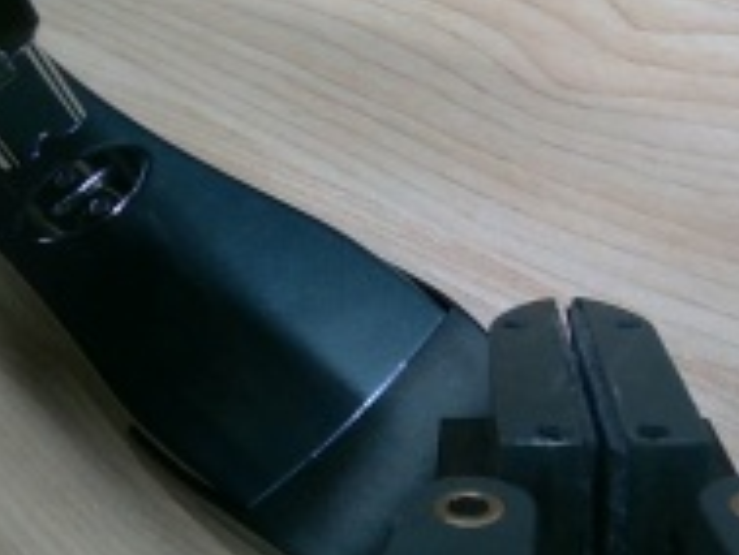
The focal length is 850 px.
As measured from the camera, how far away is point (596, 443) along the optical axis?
0.077m

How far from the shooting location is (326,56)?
0.707 ft

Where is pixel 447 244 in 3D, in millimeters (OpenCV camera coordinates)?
(16, -6, 164)

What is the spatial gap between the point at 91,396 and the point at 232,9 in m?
0.122

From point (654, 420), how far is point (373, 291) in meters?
0.071

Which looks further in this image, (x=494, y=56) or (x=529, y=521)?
(x=494, y=56)

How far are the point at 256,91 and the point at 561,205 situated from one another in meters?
0.087

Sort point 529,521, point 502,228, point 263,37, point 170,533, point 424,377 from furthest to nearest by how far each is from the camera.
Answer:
point 263,37 → point 502,228 → point 170,533 → point 424,377 → point 529,521

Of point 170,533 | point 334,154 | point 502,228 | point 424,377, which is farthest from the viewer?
point 334,154

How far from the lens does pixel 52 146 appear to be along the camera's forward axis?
0.582 feet

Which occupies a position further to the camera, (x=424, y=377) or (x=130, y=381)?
(x=130, y=381)

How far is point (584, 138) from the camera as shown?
0.172 m

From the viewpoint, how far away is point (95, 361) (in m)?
0.153

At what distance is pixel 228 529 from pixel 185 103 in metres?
0.117

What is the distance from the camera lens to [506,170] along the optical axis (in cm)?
17.3

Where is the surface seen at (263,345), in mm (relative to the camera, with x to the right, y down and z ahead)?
(-16, 11, 139)

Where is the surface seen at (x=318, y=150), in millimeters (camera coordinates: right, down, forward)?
(-10, -28, 193)

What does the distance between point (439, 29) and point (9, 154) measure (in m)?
0.100

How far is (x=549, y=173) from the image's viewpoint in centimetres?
16.9

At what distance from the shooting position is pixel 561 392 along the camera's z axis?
3.24 inches

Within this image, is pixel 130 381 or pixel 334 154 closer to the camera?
pixel 130 381

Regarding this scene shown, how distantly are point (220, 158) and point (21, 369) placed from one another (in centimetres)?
6.2

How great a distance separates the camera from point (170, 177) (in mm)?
171
